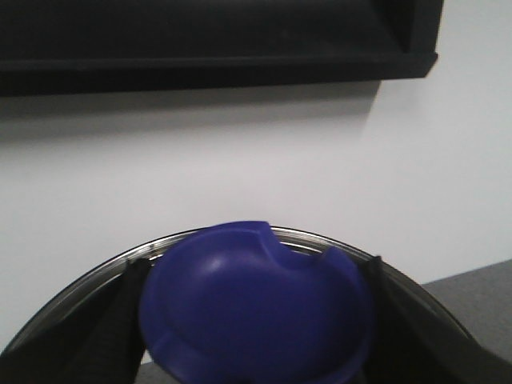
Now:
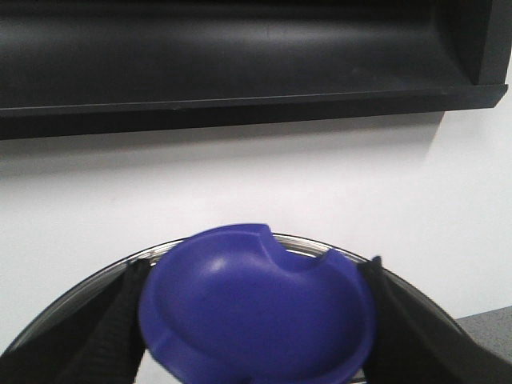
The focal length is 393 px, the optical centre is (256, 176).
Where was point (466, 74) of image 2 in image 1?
[397, 42]
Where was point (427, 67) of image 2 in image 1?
[359, 33]
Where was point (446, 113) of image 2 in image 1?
[381, 83]
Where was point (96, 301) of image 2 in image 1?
on the gripper
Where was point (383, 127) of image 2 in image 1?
[319, 97]
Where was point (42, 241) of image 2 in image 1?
out of view
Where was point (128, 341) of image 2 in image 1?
on the gripper
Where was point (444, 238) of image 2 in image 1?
[380, 208]
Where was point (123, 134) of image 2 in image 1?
[31, 101]
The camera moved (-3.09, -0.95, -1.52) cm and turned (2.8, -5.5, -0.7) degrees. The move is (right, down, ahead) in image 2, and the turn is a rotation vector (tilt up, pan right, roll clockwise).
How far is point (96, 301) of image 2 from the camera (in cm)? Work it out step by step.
In image 1: it moves with the camera, so can't triangulate
Estimated depth ~ 8.3 cm
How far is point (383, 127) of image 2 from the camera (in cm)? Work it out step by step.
In image 1: (319, 97)
Lens distortion: small
Without the rotation = (319, 97) rotated by (-2.8, 5.5, 0.7) degrees = (359, 116)
Parallax in x = 359 - 383 = -24 px
Pixels from centre = 359 - 256 = 103 px
Depth = (focal length * move right - pixels from centre * move ahead) / parallax = (393 * (-3.09) - 103 * (-1.52)) / (-24) = (-1214.37 - (-156.56)) / (-24) = -1057.81 / (-24) = 44.1 cm
